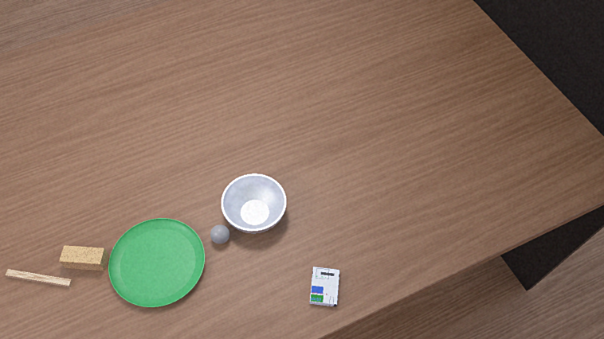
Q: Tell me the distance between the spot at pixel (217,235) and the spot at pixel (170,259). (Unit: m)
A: 0.100 meters
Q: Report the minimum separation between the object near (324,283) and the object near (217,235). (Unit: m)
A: 0.170 meters
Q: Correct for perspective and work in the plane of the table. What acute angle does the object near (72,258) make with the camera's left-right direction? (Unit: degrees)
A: 3°
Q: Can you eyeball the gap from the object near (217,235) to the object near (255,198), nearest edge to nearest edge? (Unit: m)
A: 0.010 meters
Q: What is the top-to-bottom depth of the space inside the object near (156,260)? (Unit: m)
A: 0.011 meters
